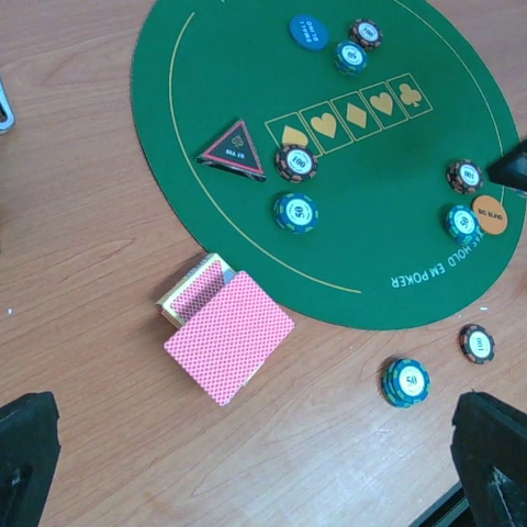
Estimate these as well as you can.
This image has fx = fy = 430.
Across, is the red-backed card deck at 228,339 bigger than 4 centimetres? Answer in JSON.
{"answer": true}
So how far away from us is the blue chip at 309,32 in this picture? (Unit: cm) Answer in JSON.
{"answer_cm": 49.2}
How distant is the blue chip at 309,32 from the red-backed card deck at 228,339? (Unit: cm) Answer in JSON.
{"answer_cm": 37.2}
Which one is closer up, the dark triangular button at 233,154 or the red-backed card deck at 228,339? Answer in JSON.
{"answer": "red-backed card deck"}
